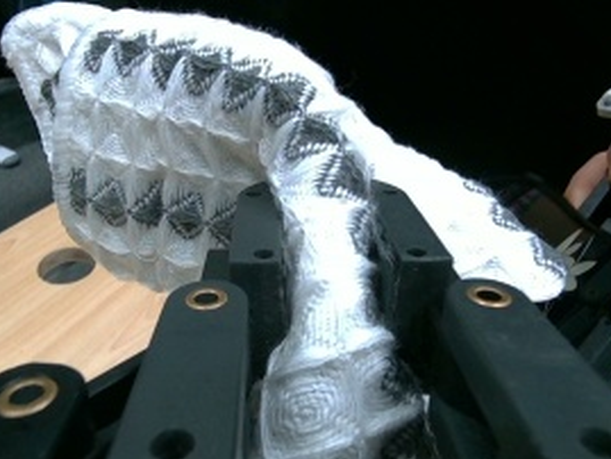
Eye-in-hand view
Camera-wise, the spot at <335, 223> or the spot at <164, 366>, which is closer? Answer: The spot at <164, 366>.
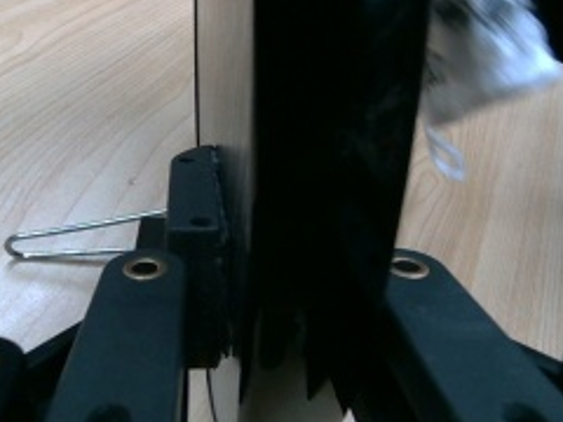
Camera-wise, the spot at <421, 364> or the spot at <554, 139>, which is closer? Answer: The spot at <421, 364>.
